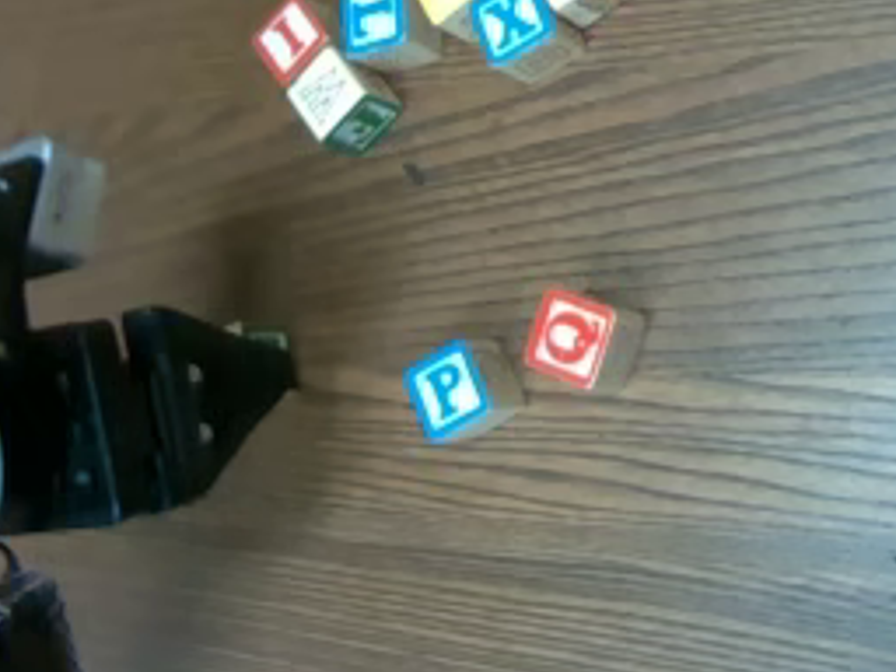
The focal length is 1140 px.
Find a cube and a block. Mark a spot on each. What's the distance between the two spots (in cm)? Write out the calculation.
Cube: at (341, 99), depth ≈ 46.8 cm
Block: at (467, 397), depth ≈ 42.3 cm
Difference in the image plane ≈ 12.9 cm
Depth difference = 46.8 - 42.3 = 4.5 cm
Straight-line distance = √(difference in the image plane² + depth difference²) = √(12.9² + 4.5²) = 13.7 cm
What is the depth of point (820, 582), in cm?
39.2
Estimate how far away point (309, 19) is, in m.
0.480
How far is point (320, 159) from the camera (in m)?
0.505
